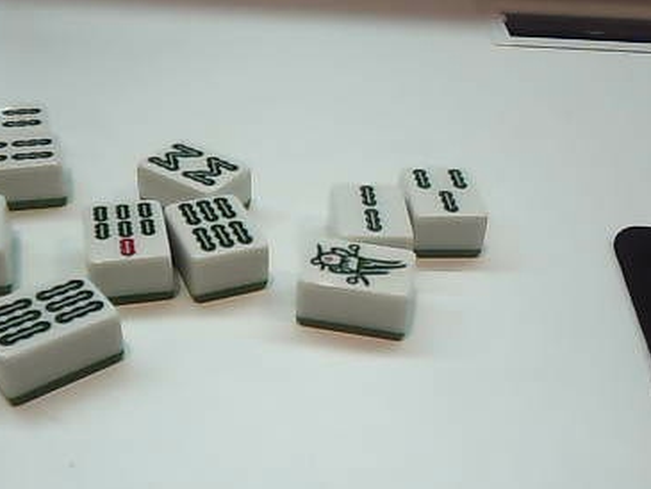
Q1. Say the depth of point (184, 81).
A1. Its depth is about 501 mm.

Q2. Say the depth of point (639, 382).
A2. Its depth is about 299 mm.

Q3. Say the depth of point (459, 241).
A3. Its depth is about 356 mm.

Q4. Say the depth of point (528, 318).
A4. Its depth is about 327 mm.

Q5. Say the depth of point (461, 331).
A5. Its depth is about 318 mm.

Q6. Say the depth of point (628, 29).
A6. Its depth is about 621 mm.

